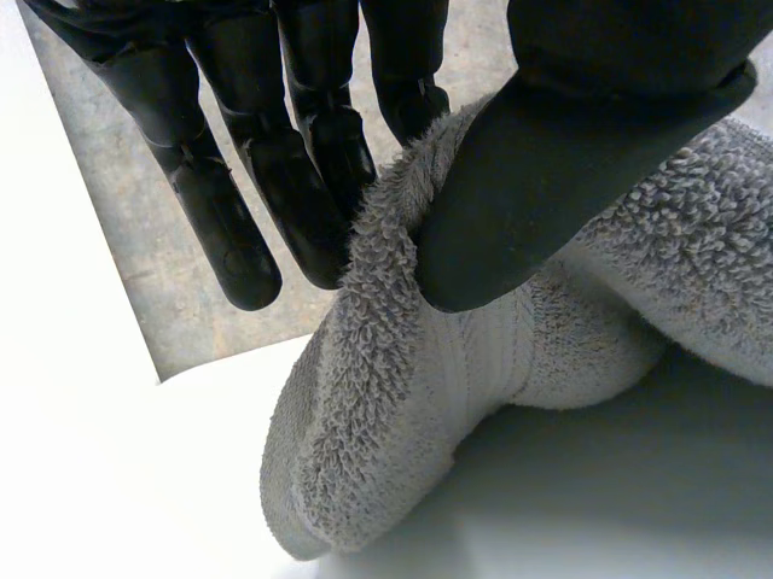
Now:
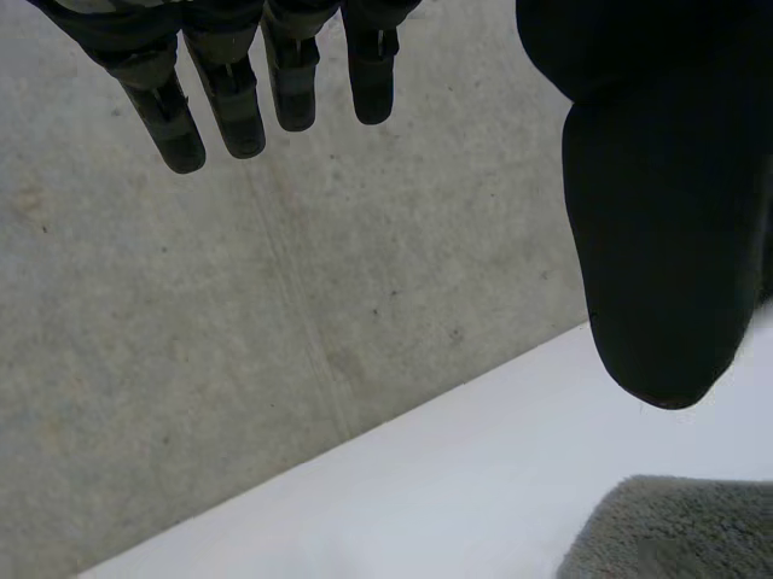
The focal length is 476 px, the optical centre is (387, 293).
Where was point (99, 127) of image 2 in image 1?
out of view
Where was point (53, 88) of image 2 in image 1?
out of view
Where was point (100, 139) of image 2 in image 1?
out of view
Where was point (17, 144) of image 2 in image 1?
out of view
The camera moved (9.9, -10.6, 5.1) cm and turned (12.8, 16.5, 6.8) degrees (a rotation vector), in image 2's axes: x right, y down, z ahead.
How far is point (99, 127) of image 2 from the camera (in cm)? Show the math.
Match in image 1: out of view, so can't triangulate
Depth ≈ 55.3 cm
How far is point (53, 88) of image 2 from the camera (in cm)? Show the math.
Match in image 1: out of view, so can't triangulate
Depth ≈ 53.7 cm
